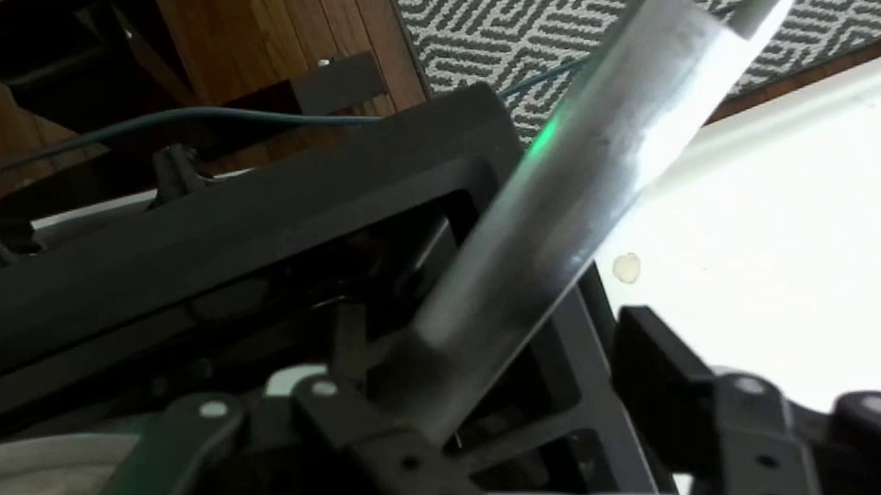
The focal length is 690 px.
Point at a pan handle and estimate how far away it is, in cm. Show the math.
Pixel: (591, 169)
Edges: (537, 138), (632, 202)
Size in the image = √((632 − 537)² + (202 − 138)²) = 115 px
Actual size ≈ 2.3 cm
Distance from the camera = focal length × actual size ÷ size in the image = 690 × 2.3 ÷ 115 = 13.8 cm
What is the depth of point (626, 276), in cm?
29.7
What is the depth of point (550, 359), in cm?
26.6
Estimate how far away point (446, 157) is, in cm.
25.9
